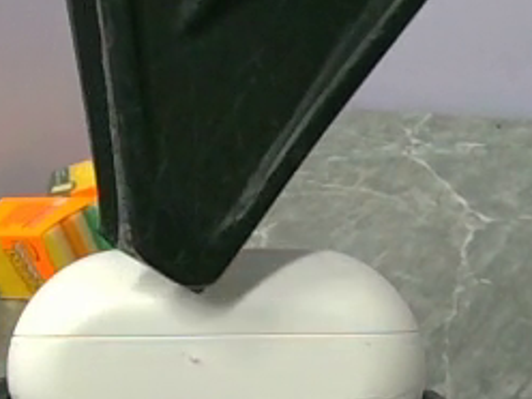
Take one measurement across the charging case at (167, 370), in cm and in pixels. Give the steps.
Actual size ≈ 6.5 cm
Endpoints: (7, 370), (423, 370)
Size in the image = 423 - 7 = 416 px
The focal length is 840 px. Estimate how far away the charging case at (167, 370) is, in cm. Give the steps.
Distance = focal length * actual size / size in the image = 840 * 6.5 / 416 = 13.1 cm
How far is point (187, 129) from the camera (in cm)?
11.5
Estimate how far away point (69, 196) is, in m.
0.756
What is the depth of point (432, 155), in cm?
80.4
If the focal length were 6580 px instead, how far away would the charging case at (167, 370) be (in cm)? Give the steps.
Distance = focal length * actual size / size in the image = 6580 * 6.5 / 416 = 102.8 cm
